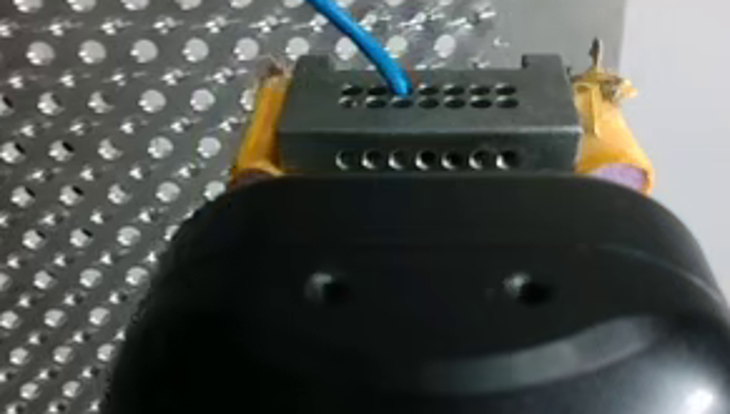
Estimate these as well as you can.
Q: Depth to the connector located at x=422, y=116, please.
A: Looks like 4.7 inches.
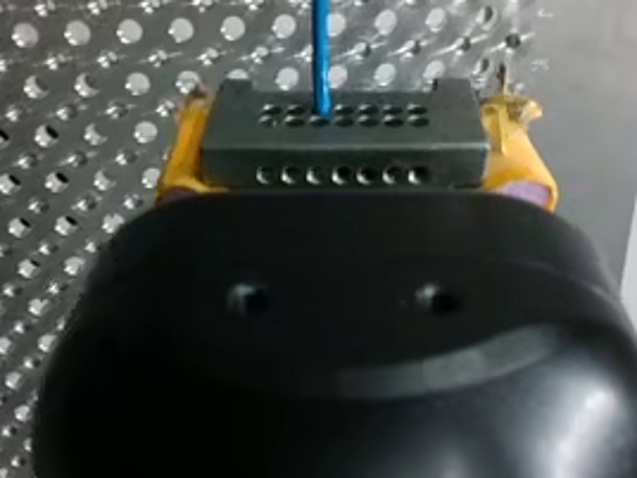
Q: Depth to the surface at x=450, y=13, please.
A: Looks like 11.2 inches.
